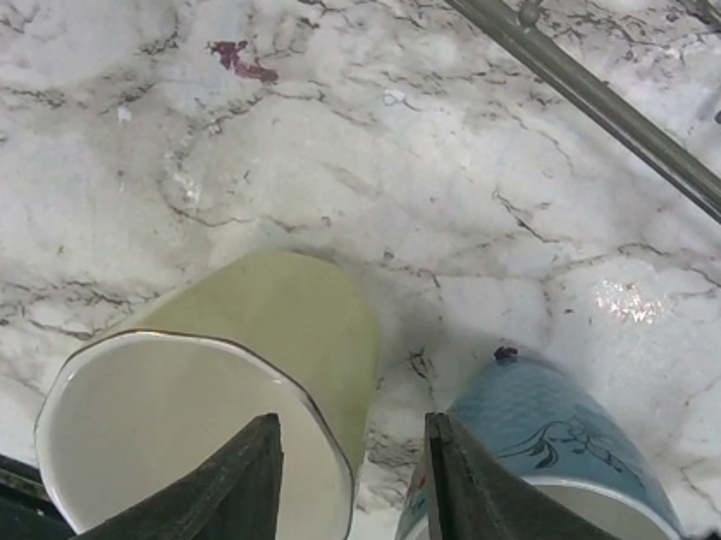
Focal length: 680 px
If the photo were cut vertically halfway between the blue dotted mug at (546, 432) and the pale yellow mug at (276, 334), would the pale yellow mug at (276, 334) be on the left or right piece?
left
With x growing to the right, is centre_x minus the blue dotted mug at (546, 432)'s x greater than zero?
no
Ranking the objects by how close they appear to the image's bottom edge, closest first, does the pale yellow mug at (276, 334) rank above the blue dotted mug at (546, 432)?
no
